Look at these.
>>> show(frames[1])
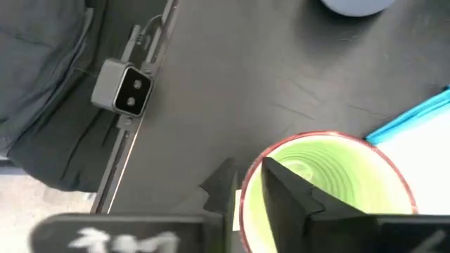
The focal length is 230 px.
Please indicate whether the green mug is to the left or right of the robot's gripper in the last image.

right

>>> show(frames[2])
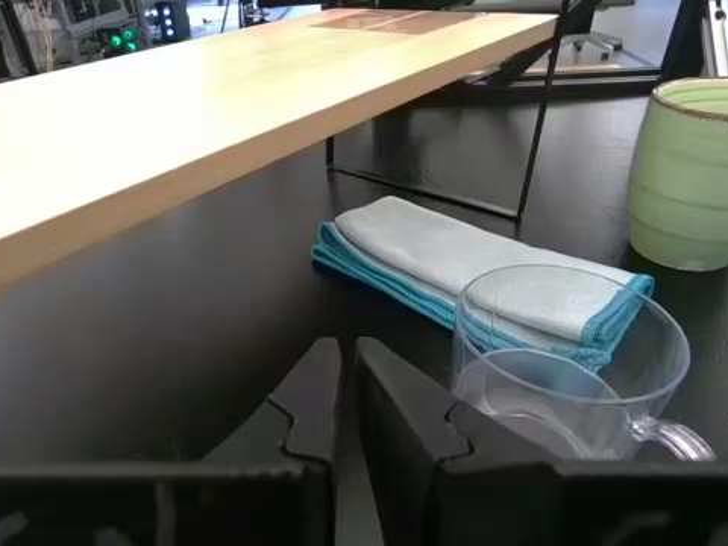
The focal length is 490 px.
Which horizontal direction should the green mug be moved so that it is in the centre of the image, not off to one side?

left

